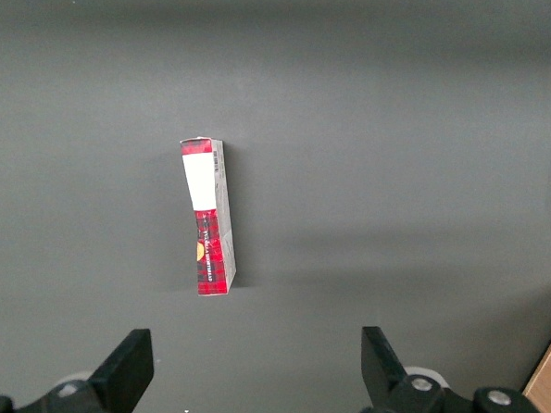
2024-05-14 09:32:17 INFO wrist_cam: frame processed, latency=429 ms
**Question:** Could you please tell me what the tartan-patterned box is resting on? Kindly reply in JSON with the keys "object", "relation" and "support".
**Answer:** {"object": "tartan-patterned box", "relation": "on", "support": "grey surface"}

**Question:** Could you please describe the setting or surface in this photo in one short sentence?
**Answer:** It is a plain, smooth grey surface with soft shadows.

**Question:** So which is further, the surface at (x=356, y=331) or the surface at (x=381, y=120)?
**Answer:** the surface at (x=356, y=331)

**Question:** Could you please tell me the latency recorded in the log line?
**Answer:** 429 ms

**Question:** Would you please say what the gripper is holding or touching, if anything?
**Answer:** Nothing

